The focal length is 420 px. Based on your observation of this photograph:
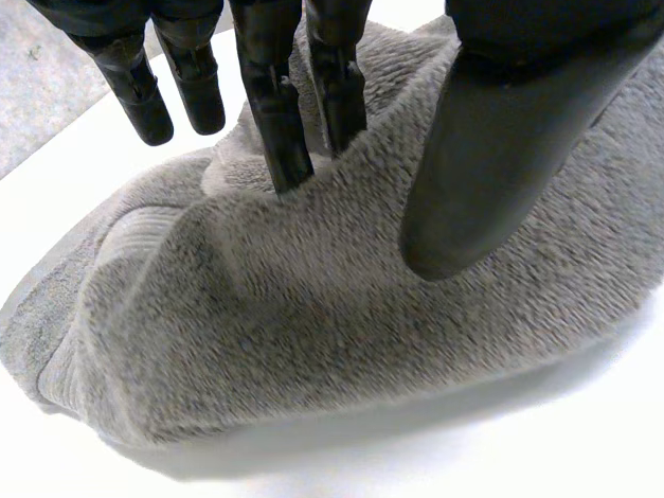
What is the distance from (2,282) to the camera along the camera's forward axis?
360 mm

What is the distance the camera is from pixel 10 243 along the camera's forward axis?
41.8 cm

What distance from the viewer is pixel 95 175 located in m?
0.47

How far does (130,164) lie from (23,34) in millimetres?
402

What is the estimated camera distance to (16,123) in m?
0.63

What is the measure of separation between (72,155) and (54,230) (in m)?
0.22

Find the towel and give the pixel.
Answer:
(311,345)

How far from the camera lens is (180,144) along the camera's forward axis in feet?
1.48

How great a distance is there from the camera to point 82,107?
725 millimetres

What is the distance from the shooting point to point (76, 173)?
503mm

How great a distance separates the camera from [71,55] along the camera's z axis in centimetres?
71.3

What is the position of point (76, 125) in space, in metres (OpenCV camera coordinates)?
(-0.419, -0.203, 0.678)

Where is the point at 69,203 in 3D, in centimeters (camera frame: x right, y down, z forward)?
(-27.9, -4.8, 43.9)
